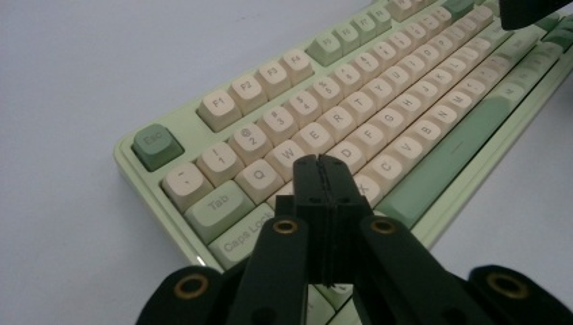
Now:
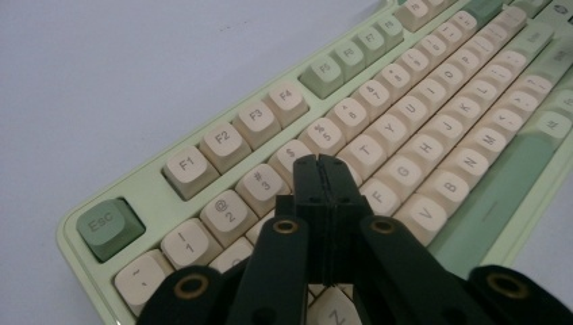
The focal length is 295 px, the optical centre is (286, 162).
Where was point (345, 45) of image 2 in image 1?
[343, 26]
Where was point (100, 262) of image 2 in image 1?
[150, 171]
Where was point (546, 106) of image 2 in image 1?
[507, 79]
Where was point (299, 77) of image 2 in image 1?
[306, 50]
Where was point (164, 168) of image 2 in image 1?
[198, 109]
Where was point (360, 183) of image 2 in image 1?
[354, 126]
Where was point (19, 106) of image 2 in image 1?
[68, 72]
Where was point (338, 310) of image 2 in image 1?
hidden
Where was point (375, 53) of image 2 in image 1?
[367, 34]
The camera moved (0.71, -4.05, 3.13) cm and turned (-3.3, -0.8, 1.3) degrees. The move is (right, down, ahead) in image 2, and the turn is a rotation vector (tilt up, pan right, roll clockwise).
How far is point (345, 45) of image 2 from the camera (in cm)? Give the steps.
Same point in image 1: (343, 26)
Lens distortion: small
With the camera's turn undone = (343, 26) rotated by (3.3, 0.8, -1.3) degrees = (346, 3)
Parallax in y = 3 - 45 = -42 px
Pixels from centre = 3 - 162 = -159 px
Depth = (focal length · move down - pixels from centre · move ahead) / parallax = (295 · (-4.05) - (-159) · 3.13) / (-42) = (-1194.75 - (-497.67)) / (-42) = -697.08 / (-42) = 16.6 cm
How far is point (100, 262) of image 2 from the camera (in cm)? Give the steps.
Same point in image 1: (150, 171)
Lens distortion: small
With the camera's turn undone = (150, 171) rotated by (3.3, 0.8, -1.3) degrees = (155, 157)
Parallax in y = 157 - 262 = -105 px
Pixels from centre = 157 - 162 = -5 px
Depth = (focal length · move down - pixels from centre · move ahead) / parallax = (295 · (-4.05) - (-5) · 3.13) / (-105) = (-1194.75 - (-15.65)) / (-105) = -1179.1 / (-105) = 11.2 cm
